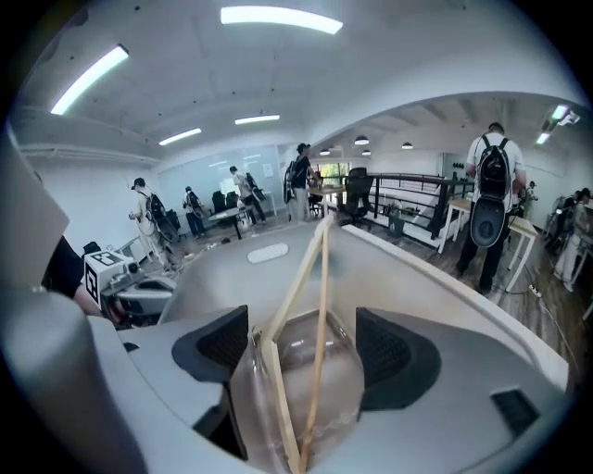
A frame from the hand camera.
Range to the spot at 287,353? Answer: about 22.2 cm
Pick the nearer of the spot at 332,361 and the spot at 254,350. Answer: the spot at 332,361
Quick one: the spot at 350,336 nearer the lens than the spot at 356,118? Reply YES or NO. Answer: YES
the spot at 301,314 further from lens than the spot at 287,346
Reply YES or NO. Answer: YES
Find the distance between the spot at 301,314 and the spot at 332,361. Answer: about 11.6 cm
